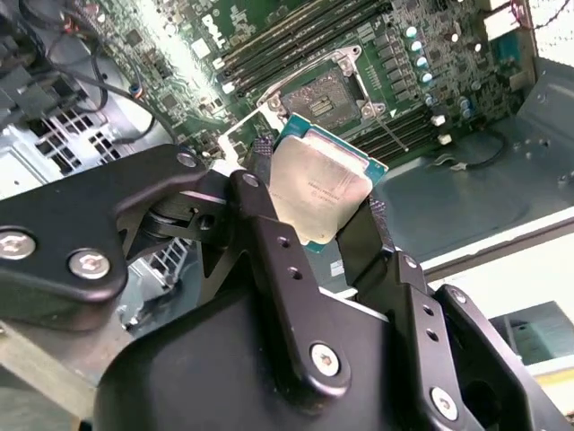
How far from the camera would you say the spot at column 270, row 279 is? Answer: 7.4 cm
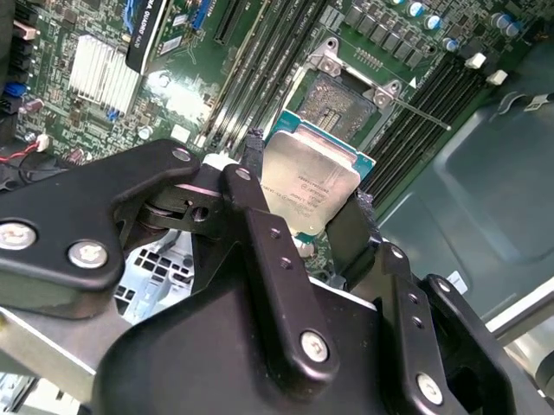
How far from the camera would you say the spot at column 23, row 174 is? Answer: 28.7 cm
